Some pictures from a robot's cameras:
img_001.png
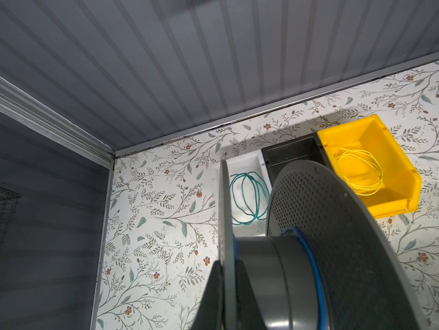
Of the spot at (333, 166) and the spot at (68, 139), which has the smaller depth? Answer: spot at (333, 166)
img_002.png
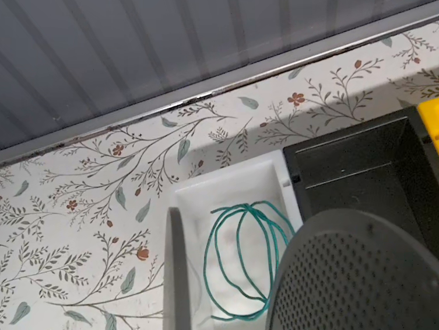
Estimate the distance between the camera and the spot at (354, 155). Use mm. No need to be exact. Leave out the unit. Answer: 410
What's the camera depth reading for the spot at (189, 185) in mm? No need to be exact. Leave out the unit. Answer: 394
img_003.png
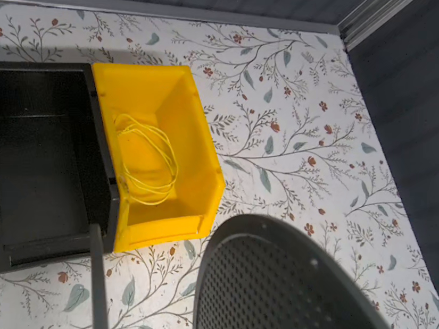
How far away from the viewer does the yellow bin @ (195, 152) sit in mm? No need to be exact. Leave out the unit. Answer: 427
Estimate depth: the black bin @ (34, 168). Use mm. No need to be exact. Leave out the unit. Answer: 363
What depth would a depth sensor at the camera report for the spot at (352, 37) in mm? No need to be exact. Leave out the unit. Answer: 835
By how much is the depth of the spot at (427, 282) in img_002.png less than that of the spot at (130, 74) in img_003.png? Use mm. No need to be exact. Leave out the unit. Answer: 296
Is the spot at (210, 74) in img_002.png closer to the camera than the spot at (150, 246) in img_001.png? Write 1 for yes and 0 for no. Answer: 0
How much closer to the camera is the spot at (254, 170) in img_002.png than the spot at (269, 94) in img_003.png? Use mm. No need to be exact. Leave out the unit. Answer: 239
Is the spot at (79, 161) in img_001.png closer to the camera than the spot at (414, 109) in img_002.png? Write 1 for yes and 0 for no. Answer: 0
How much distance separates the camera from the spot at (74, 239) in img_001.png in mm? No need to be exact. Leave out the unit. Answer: 501
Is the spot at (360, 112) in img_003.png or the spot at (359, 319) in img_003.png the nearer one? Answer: spot at (359, 319) in img_003.png
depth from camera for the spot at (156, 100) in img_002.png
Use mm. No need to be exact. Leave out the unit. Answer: 560
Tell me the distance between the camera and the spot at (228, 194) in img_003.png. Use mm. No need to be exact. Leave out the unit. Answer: 507
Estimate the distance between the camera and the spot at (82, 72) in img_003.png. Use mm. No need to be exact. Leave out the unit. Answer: 358
